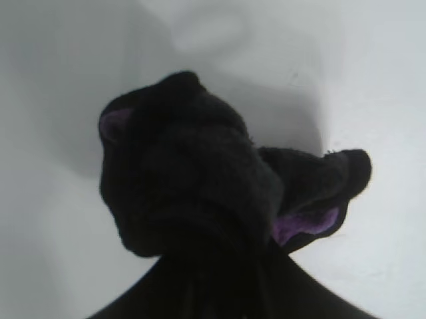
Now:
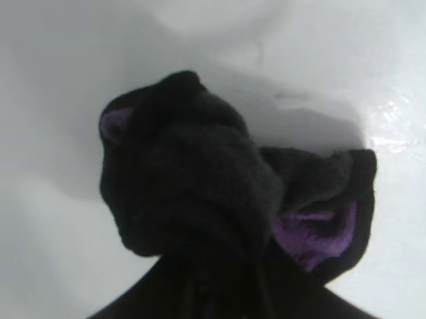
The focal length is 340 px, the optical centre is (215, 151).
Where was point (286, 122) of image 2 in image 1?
hidden
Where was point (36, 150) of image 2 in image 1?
[7, 202]
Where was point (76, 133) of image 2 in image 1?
[39, 189]
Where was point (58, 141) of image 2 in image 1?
[24, 194]
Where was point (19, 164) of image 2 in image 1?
out of view
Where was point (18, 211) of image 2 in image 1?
out of view
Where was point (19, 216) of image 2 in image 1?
out of view
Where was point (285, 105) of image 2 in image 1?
hidden
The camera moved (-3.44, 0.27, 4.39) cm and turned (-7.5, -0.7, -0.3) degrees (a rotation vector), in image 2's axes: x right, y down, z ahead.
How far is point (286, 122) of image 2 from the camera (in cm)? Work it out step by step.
Same point in image 1: hidden, so can't triangulate
Estimated depth: about 13.0 cm
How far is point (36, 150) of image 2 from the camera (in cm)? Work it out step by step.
Same point in image 1: (7, 202)
Lens distortion: small
With the camera's turn undone = (7, 202) rotated by (7.5, 0.7, 0.3) degrees = (15, 156)
Disparity in x = 15 - 36 = -21 px
Pixels from centre = 15 - 215 = -200 px
Depth = (focal length * move right - pixels from centre * move ahead) / disparity = (340 * (-3.44) - (-200) * 4.39) / (-21) = (-1169.6 - (-878)) / (-21) = -291.6 / (-21) = 13.9 cm
